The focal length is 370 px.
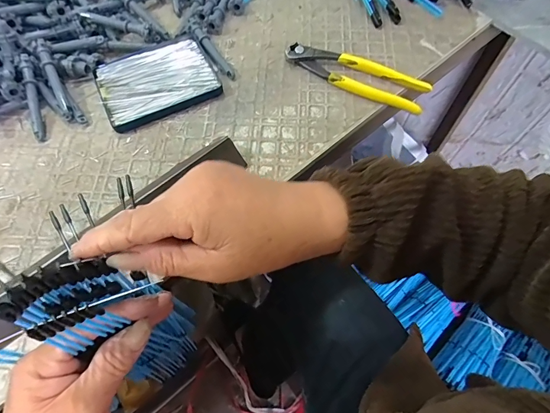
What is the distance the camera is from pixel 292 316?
0.537m

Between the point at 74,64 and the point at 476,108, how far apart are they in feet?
2.552

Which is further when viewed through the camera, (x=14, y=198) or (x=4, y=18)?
(x=4, y=18)

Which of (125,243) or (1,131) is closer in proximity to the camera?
(125,243)

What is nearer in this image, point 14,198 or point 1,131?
point 14,198

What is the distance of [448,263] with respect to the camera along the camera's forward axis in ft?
0.820

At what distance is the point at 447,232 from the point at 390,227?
0.040m

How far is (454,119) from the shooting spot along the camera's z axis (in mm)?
890

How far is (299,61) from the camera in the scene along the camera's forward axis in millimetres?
443

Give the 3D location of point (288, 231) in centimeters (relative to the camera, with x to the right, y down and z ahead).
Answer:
(0.8, 1.4, 20.8)

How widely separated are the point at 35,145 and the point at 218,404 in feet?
2.712

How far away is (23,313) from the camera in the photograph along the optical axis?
200 mm

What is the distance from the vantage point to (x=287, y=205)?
0.706ft

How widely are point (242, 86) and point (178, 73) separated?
7.7 centimetres

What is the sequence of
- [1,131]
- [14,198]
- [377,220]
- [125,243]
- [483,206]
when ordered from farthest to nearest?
1. [1,131]
2. [14,198]
3. [483,206]
4. [377,220]
5. [125,243]

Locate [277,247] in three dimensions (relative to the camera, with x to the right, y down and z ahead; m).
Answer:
(0.001, 0.022, 0.204)

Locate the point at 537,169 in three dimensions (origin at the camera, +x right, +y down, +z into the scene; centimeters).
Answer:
(54.0, -7.6, 76.7)

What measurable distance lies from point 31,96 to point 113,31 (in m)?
0.131

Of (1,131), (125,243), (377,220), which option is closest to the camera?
(125,243)

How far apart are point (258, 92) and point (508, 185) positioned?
0.899 feet

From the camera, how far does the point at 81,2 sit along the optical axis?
480 millimetres

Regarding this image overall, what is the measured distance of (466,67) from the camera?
2.590 feet

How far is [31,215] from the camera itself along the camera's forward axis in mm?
361
